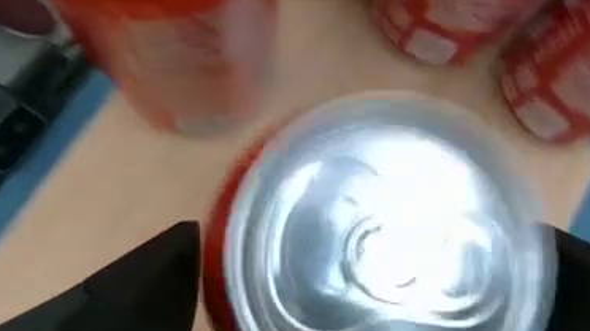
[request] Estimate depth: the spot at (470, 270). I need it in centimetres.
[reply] 8.1 cm.
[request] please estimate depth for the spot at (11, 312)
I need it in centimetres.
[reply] The depth is 19.5 cm.
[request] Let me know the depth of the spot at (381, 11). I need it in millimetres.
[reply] Roughly 212 mm from the viewpoint.
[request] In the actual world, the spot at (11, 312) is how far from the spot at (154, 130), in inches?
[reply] Looks like 3.4 in.
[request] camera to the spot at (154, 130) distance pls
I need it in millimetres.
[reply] 213 mm.
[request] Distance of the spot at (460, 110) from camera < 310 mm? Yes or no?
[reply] Yes.
